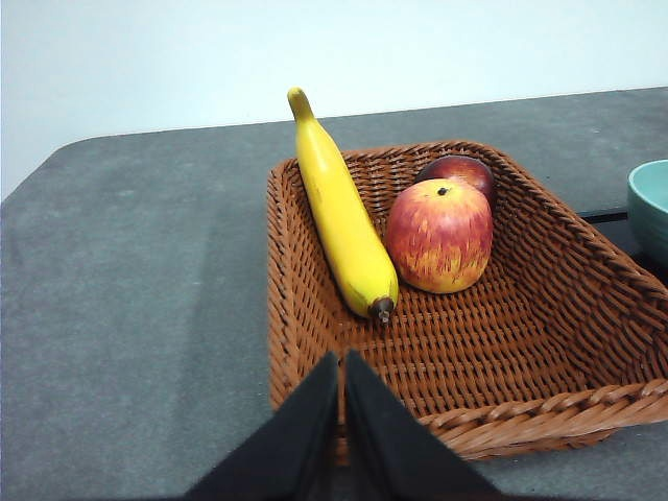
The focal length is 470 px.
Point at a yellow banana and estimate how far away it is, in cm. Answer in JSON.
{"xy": [339, 209], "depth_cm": 33.4}
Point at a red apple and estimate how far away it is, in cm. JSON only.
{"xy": [438, 235], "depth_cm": 29.1}
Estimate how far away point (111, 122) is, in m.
0.659
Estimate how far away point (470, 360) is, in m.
0.275
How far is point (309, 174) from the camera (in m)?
0.364
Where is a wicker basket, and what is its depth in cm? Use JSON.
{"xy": [314, 346], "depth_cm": 25.0}
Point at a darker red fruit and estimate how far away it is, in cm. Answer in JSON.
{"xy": [459, 170], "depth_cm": 35.1}
